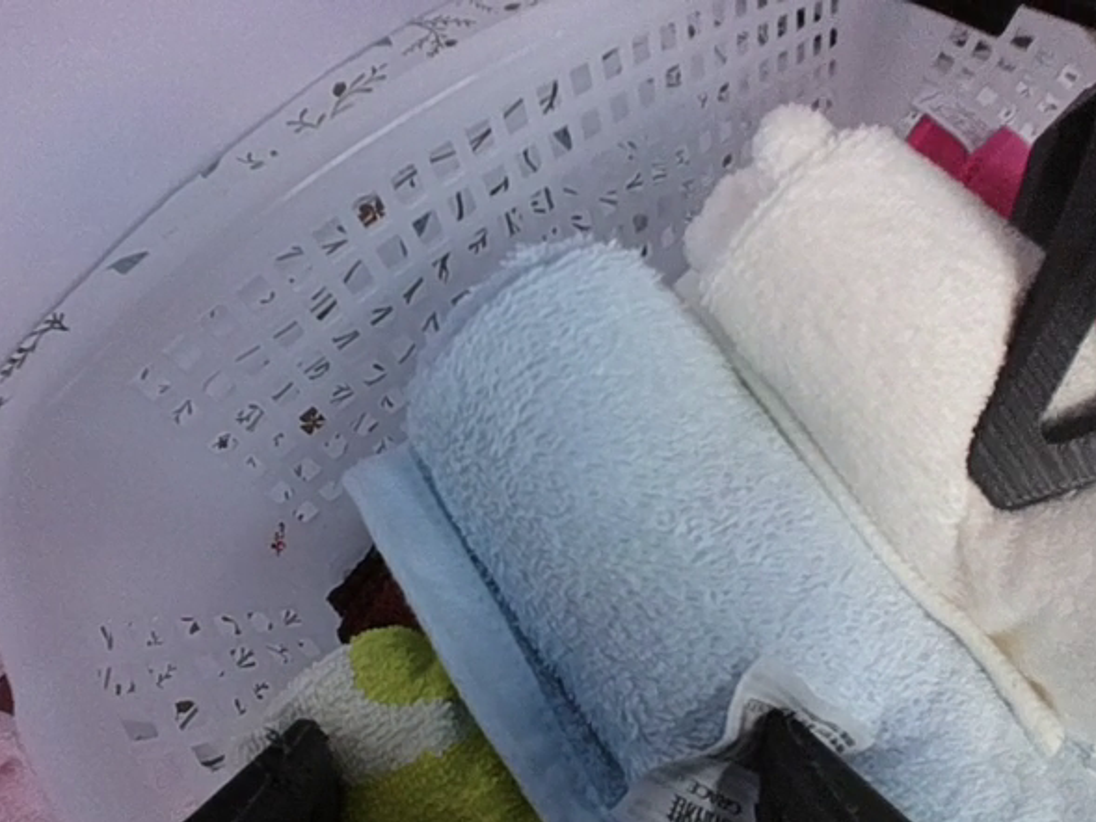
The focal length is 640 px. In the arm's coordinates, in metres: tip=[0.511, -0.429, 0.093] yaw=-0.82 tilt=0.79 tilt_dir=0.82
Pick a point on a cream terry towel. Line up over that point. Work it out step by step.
Cream terry towel: pixel (858, 283)
Spot straight below the gripper: (547, 758)
Error right in the picture ≈ 0.051 m
Error up in the picture ≈ 0.069 m
Picture right, in the arm's axes = (cos(yaw), sin(yaw)) = (cos(-0.82), sin(-0.82)) = (0.682, -0.731)
Picture up, in the arm's axes = (-sin(yaw), cos(yaw)) = (0.731, 0.682)
Move = error right * picture right + error up * picture up = 0.051 * (0.682, -0.731) + 0.069 * (0.731, 0.682) = (0.085, 0.010) m
Target = tip + move = (0.511, -0.429) + (0.085, 0.010) = (0.596, -0.419) m
Length of the move = sqrt(0.085^2 + 0.010^2) = 0.086 m
Lined up before the move (within 0.02 m)? 0.086 >= 0.02, so no
